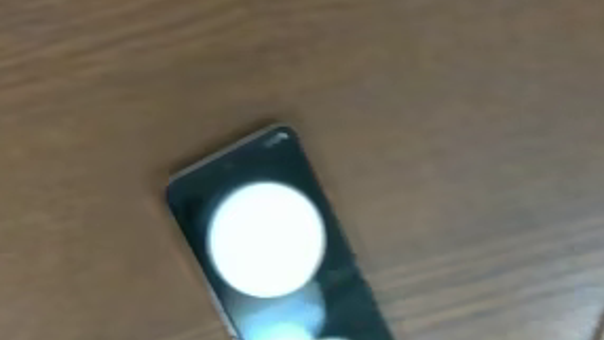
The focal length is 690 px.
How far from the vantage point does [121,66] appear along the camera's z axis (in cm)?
32.3

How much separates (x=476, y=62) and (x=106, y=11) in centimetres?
18.6

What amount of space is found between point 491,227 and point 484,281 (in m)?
0.029

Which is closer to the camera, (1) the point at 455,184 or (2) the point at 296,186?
(2) the point at 296,186

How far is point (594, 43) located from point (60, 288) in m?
0.300

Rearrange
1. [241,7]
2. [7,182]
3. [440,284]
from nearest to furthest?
[7,182] < [241,7] < [440,284]

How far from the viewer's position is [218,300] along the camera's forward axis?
0.326 meters

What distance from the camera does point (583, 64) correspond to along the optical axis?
37.8cm

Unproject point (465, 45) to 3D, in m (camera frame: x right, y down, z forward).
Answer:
(0.082, -0.062, 0.363)

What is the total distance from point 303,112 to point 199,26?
6.5 centimetres

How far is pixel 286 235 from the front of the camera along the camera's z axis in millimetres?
331

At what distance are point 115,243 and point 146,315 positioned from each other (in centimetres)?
3.8

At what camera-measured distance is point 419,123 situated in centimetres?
35.7

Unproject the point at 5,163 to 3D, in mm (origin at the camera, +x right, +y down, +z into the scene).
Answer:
(-139, -3, 310)

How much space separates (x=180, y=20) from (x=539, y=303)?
236mm

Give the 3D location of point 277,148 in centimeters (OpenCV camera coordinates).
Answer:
(-1.3, -1.0, 33.2)

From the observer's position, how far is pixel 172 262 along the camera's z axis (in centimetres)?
32.7

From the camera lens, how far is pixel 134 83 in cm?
32.5

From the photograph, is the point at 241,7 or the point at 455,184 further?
the point at 455,184

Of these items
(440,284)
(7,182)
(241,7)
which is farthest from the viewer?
(440,284)

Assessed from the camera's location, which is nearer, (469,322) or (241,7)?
(241,7)

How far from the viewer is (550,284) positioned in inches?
14.72

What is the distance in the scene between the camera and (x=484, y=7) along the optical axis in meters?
0.366
